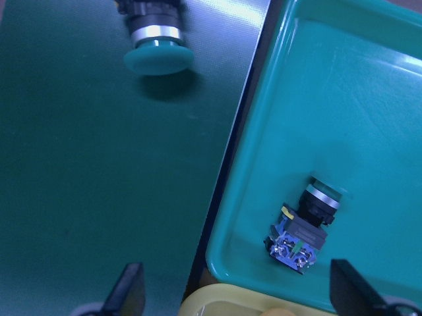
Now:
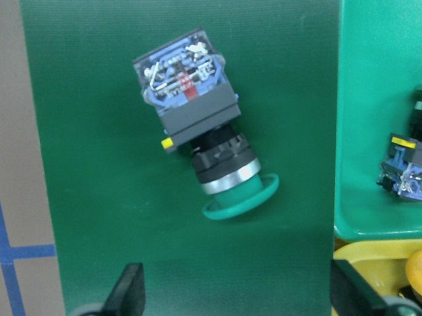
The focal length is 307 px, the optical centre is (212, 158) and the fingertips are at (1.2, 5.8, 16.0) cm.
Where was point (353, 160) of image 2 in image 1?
[249, 215]
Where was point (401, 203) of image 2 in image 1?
[278, 265]
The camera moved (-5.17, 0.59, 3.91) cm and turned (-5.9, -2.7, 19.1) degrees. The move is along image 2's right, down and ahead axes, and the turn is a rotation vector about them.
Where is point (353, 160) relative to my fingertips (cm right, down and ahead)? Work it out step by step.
Same point in image 1: (249, 215)
Lens distortion: small
Corrected for the turn = (249, 215) rotated by (5.9, 2.7, -19.1) degrees = (274, 166)
Disparity in x = 274 - 353 = -79 px
Pixels from centre = 274 - 212 = 62 px
Depth = (focal length · move right - pixels from centre · move ahead) / disparity = (307 · (-5.17) - 62 · 3.91) / (-79) = (-1587.19 - 242.42) / (-79) = -1829.61 / (-79) = 23.2 cm
Right of the camera = (x - centre x) · depth / focal length = (353 - 212) · 23.2 / 307 = 10.7 cm
Down from the camera = (y - centre y) · depth / focal length = (160 - 158) · 23.2 / 307 = 0.2 cm
Offset = (right, down, depth) - fingertips = (10.7, 0.2, 23.2) - (1.2, 5.8, 16.0) = (9.5, -5.6, 7.2) cm
Between the fingers? no
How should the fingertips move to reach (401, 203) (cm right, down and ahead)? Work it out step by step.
Same point in image 1: (278, 265)
Lens distortion: small
Corrected for the turn = (278, 265) rotated by (5.9, 2.7, -19.1) degrees = (317, 203)
Disparity in x = 317 - 401 = -84 px
Pixels from centre = 317 - 212 = 105 px
Depth = (focal length · move right - pixels from centre · move ahead) / disparity = (307 · (-5.17) - 105 · 3.91) / (-84) = (-1587.19 - 410.55) / (-84) = -1997.74 / (-84) = 23.8 cm
Right of the camera = (x - centre x) · depth / focal length = (401 - 212) · 23.8 / 307 = 14.7 cm
Down from the camera = (y - centre y) · depth / focal length = (203 - 158) · 23.8 / 307 = 3.5 cm
Offset = (right, down, depth) - fingertips = (14.7, 3.5, 23.8) - (1.2, 5.8, 16.0) = (13.5, -2.3, 7.8) cm
Between the fingers? no
